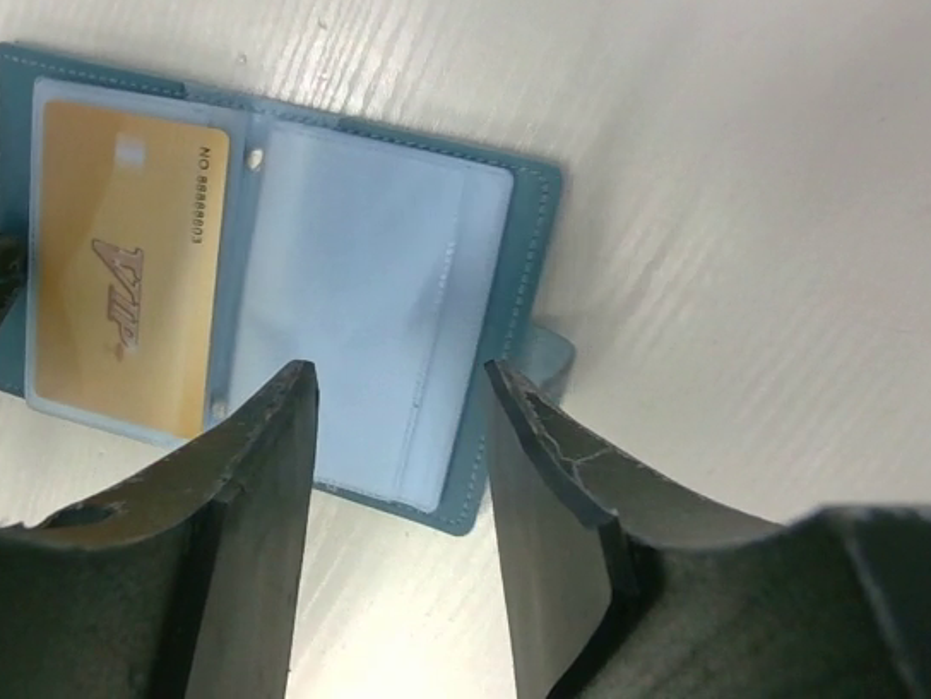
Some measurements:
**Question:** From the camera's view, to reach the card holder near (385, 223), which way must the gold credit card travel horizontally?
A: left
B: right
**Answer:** B

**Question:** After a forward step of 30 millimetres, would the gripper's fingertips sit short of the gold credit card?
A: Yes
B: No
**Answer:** A

